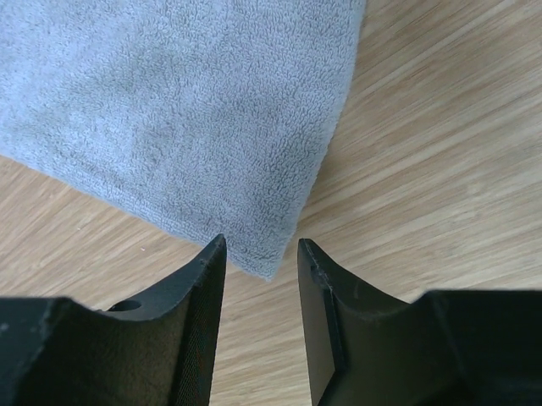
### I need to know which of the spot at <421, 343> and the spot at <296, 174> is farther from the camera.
the spot at <296, 174>

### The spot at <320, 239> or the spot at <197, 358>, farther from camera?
the spot at <320, 239>

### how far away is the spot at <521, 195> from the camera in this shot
around 0.132 m

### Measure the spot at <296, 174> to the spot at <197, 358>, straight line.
around 0.097 m

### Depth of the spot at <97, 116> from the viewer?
around 0.181 m

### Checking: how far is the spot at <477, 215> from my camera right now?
around 0.140 m

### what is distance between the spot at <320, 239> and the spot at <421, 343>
around 0.127 m

